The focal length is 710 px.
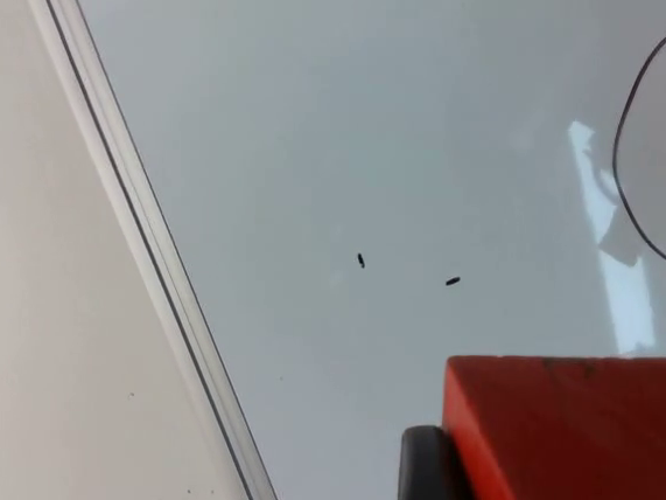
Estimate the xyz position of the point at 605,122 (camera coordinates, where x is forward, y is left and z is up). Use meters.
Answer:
(0.280, -0.105, 0.049)

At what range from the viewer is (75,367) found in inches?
11.84

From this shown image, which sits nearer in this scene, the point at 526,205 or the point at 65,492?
the point at 526,205

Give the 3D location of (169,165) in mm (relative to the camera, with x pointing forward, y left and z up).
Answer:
(287, 65, 34)

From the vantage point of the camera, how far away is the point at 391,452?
29.9 centimetres

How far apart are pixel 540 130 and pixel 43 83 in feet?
0.65

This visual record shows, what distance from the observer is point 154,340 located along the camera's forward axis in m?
0.30

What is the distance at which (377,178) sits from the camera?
0.28 meters

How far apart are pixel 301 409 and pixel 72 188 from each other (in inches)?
5.12

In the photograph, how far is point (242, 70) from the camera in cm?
28.2

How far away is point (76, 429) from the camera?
30.3 cm

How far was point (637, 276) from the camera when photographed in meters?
0.29

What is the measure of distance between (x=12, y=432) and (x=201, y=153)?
0.14 m

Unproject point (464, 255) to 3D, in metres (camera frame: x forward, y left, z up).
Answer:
(0.288, -0.053, -0.002)

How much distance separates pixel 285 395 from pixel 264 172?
0.303 ft

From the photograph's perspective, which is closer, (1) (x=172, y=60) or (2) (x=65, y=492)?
(1) (x=172, y=60)

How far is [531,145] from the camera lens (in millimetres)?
282

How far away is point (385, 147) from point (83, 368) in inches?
6.12

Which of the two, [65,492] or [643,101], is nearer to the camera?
[643,101]

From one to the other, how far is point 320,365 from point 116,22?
157mm

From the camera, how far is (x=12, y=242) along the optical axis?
0.30 metres
